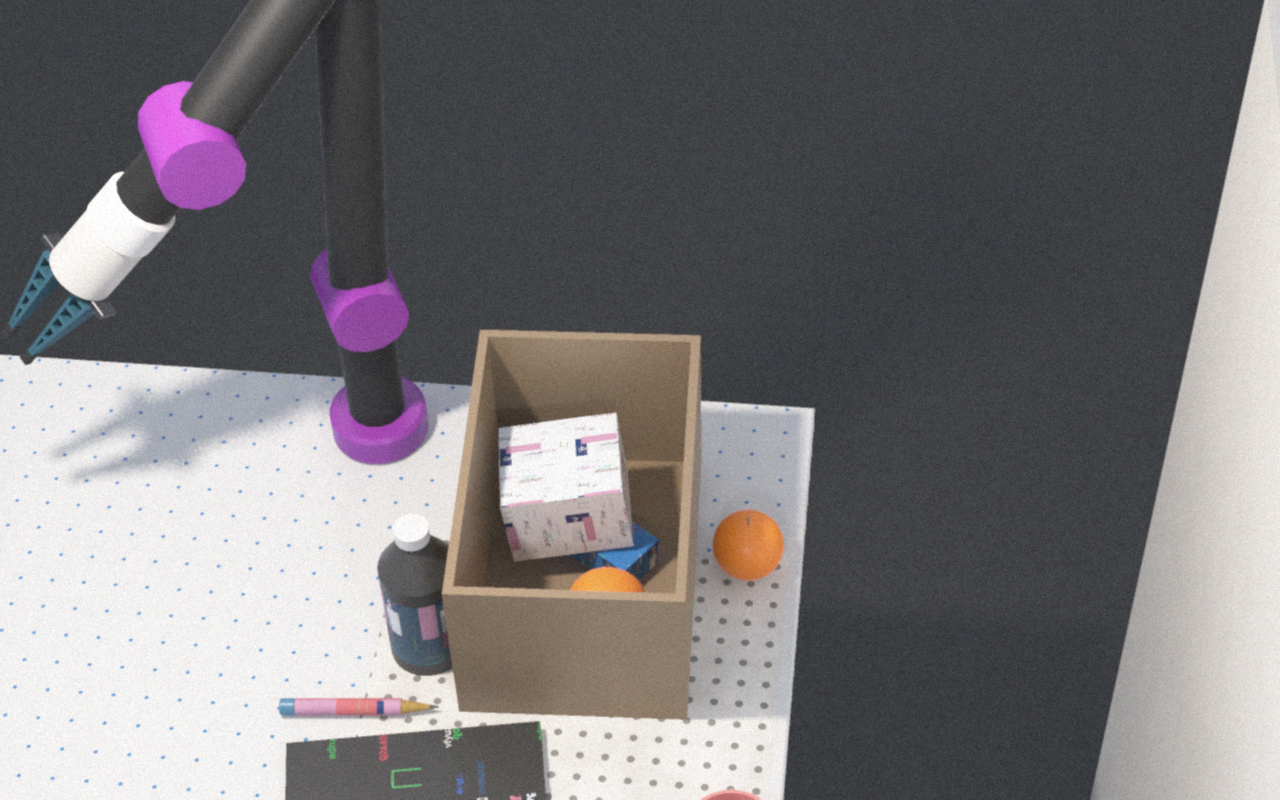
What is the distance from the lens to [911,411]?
3192mm

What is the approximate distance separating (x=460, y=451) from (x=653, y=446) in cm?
18.9

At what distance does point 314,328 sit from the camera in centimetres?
332.4

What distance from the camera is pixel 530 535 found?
210.1cm

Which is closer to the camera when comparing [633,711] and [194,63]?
[633,711]

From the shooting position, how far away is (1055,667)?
2.904 metres

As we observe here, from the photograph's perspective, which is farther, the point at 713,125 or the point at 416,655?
the point at 713,125

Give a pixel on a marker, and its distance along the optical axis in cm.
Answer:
(350,706), 204.6 cm

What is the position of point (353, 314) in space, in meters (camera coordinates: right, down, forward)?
(-0.256, -0.076, 2.100)

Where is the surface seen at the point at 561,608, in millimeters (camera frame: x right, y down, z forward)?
(-65, 172, 1935)

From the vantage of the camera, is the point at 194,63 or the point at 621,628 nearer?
the point at 621,628

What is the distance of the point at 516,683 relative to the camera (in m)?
2.019

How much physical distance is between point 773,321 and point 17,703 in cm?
148.9

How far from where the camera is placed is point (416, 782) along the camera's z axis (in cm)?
199.4

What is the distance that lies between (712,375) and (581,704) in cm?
125.4

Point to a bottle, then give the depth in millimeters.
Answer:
(415,597), 1997 millimeters

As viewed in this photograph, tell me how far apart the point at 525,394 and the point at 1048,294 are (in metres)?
1.350

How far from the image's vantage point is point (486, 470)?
84.20 inches

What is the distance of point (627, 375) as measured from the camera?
2151 millimetres
